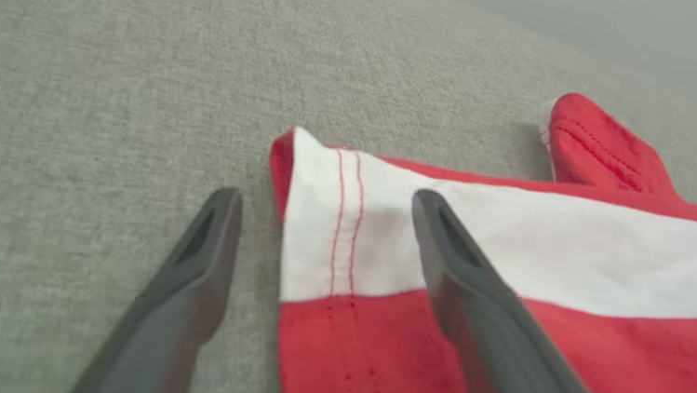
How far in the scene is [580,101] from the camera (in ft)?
0.615

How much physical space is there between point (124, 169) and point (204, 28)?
0.234 ft

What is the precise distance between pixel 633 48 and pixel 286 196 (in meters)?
0.802

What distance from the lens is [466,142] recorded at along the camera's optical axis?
0.588ft

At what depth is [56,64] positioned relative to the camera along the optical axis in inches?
4.80

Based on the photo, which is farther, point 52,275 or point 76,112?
point 76,112

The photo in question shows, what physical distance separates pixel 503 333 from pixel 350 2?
19.2 cm

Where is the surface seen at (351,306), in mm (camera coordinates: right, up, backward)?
(1, -26, -110)

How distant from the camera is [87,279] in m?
0.093

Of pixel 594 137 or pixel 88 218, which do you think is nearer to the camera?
pixel 88 218

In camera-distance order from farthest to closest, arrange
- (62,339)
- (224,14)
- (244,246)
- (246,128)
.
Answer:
(224,14) → (246,128) → (244,246) → (62,339)

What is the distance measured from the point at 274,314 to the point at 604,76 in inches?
12.10

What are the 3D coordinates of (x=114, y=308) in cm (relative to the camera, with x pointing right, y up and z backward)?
(-4.7, -2.3, -9.2)

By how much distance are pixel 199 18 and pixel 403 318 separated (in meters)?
0.126

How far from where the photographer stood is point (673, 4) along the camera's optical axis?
66.0 cm

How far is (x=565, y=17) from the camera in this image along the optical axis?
66.3 centimetres

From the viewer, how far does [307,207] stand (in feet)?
0.371

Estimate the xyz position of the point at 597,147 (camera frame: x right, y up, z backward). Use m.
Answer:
(0.101, 0.020, -0.182)

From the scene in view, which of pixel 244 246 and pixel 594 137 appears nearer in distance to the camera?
pixel 244 246

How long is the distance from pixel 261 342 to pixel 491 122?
142 mm

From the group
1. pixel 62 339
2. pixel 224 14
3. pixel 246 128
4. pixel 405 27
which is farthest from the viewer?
pixel 405 27

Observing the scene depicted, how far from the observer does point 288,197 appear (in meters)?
0.114

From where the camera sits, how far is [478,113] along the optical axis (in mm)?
199
